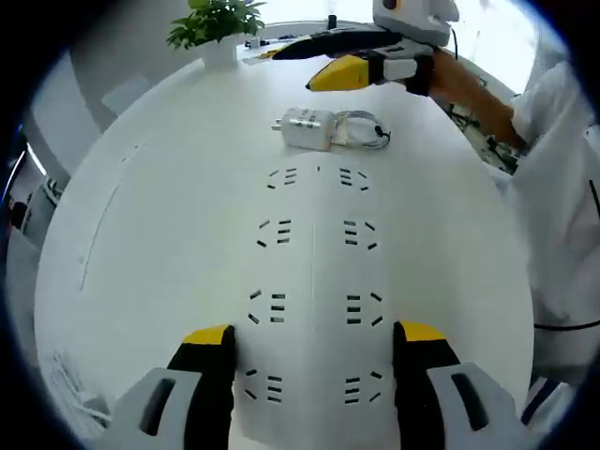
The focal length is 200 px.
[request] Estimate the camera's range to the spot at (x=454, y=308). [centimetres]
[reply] 11.9 centimetres.
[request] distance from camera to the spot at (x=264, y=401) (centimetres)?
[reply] 7.4 centimetres.
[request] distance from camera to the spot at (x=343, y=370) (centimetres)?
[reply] 8.4 centimetres.
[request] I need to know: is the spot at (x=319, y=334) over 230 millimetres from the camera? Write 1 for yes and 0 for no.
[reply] 0
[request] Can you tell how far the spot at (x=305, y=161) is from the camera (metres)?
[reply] 0.147 metres.
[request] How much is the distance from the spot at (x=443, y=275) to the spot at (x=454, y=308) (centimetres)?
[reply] 3.0 centimetres.
